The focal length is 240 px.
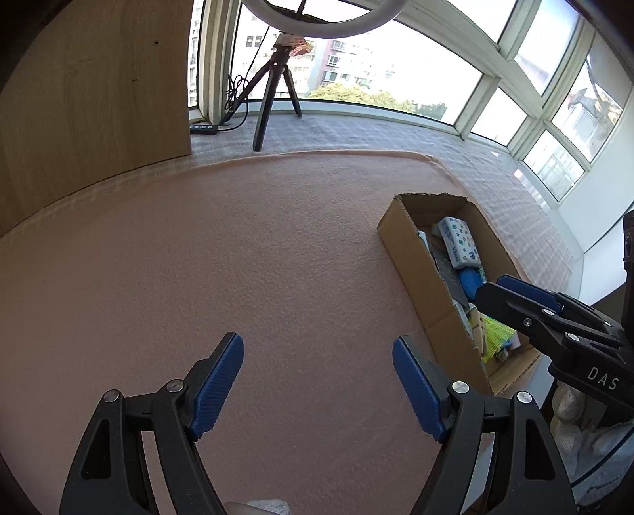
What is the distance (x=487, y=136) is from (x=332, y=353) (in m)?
1.35

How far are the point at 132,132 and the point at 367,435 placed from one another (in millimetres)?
501

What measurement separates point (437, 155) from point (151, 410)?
722 millimetres

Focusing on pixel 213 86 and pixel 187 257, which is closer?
pixel 187 257

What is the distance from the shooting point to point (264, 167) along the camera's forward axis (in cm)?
34.5

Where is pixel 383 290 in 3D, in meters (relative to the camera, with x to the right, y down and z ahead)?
(0.076, 0.023, 0.277)

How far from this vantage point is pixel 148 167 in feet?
0.99

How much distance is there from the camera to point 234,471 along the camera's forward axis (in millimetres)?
147

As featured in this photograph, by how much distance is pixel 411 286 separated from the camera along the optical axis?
0.890 ft

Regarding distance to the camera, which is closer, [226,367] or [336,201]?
[226,367]

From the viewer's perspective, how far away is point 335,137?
454mm

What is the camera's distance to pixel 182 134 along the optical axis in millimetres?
301

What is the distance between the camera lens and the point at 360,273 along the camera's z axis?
28.1 centimetres

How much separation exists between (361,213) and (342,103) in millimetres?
414

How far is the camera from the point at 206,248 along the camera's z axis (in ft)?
0.83

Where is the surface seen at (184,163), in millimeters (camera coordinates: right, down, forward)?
(-215, -171, 322)

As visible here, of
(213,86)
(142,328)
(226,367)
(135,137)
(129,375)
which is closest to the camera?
(226,367)
